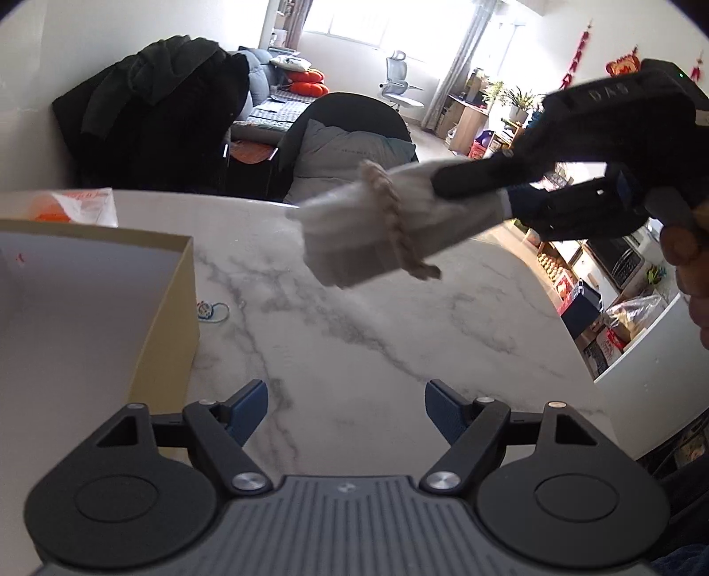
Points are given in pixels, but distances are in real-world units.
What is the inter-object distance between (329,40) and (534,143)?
5.138 m

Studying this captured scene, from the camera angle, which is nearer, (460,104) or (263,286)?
(263,286)

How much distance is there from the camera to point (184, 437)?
80mm

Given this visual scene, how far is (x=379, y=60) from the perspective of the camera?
3752 millimetres

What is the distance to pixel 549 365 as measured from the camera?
40.8 cm

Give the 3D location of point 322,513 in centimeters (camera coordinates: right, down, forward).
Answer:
(-0.4, 3.5, 4.8)

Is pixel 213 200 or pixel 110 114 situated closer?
pixel 213 200

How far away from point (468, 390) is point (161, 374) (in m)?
0.307

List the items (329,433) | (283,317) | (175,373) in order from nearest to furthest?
(175,373), (329,433), (283,317)

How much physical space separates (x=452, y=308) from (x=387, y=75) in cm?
461.5

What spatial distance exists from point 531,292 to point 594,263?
1.956 meters

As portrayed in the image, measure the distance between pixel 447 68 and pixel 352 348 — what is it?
205.59 inches

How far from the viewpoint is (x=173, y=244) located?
9.10 inches

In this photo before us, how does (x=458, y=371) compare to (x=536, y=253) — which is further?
(x=536, y=253)

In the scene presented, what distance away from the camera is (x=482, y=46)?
134.04 inches

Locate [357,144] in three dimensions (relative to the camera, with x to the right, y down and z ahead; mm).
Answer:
(38, -559, 1031)

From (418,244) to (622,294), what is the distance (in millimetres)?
2277

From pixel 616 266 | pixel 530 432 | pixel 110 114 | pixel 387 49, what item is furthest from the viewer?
pixel 387 49

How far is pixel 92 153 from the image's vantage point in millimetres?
682

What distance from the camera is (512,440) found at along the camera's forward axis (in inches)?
3.20

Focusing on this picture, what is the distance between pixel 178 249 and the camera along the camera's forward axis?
23.3 cm

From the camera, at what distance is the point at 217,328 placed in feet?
1.060

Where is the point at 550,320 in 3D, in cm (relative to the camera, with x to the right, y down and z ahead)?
(35.1, 2.2, 48.8)
